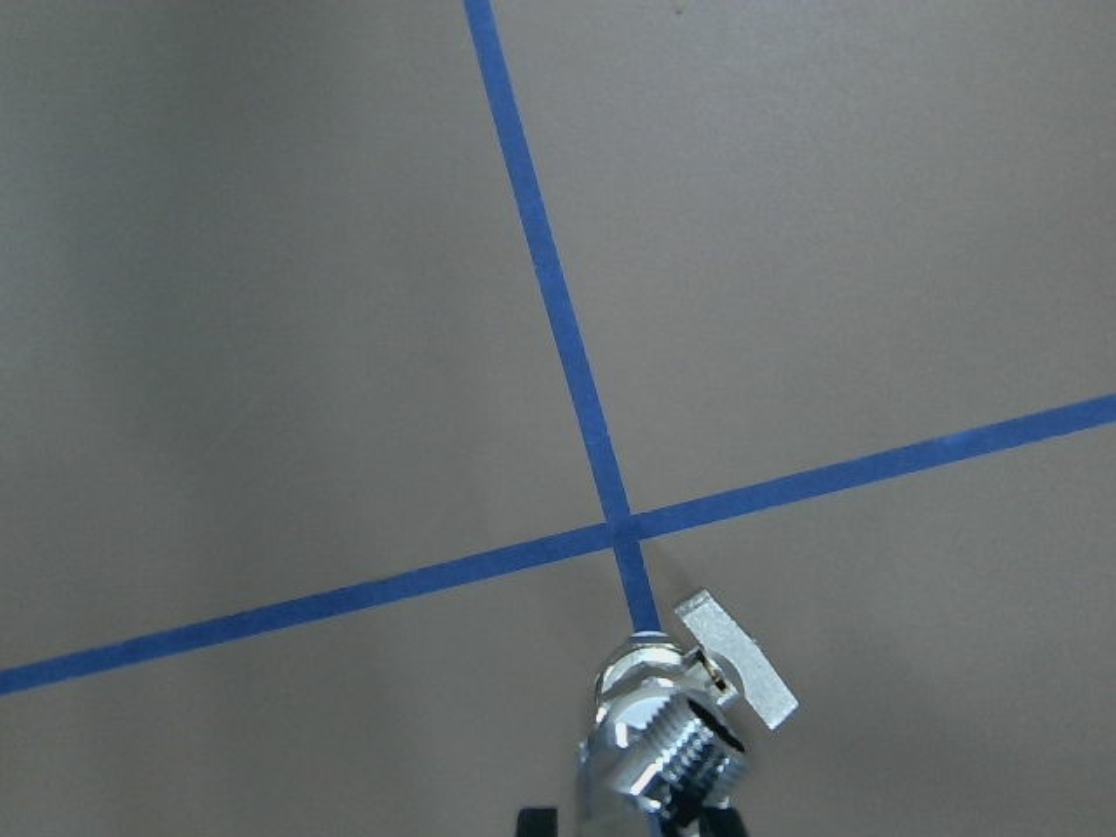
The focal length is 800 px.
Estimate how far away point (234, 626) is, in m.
0.322
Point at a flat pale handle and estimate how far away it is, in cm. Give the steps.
Location: (738, 660)
Edge pixels: (691, 597), (787, 717)
Apparent size = √((787 − 691)² + (717 − 597)²) = 154 px
Real size ≈ 4.9 cm
Depth = focal length × real size ÷ apparent size = 800 × 4.9 ÷ 154 = 25.5 cm
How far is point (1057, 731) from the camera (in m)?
0.290
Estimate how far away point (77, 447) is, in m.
0.331
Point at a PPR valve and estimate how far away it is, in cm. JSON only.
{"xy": [672, 741], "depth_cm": 17.0}
